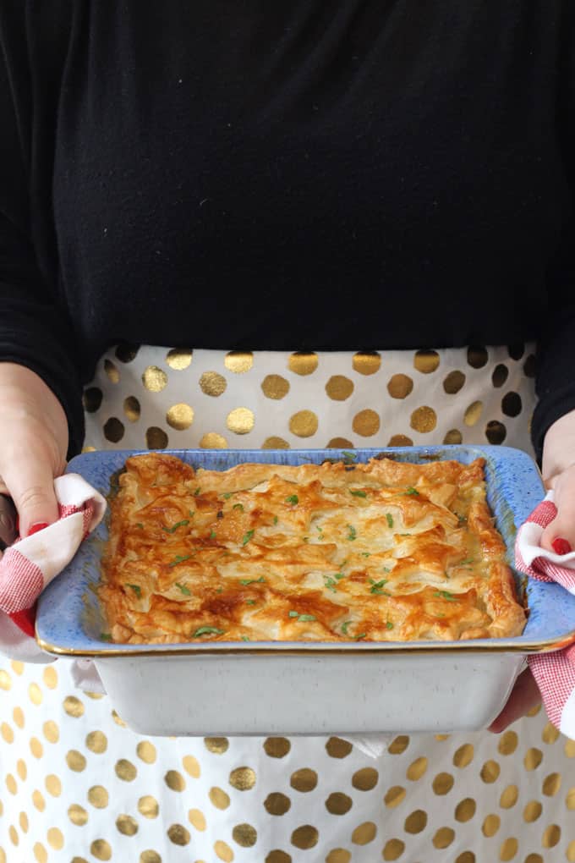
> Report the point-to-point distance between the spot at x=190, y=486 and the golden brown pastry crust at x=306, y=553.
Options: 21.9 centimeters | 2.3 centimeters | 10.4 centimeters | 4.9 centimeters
10.4 centimeters
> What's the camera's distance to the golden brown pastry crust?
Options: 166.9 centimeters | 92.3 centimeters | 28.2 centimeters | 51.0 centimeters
92.3 centimeters
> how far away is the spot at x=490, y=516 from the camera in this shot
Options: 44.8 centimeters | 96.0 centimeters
96.0 centimeters
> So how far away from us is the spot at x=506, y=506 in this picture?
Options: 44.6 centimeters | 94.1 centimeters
94.1 centimeters
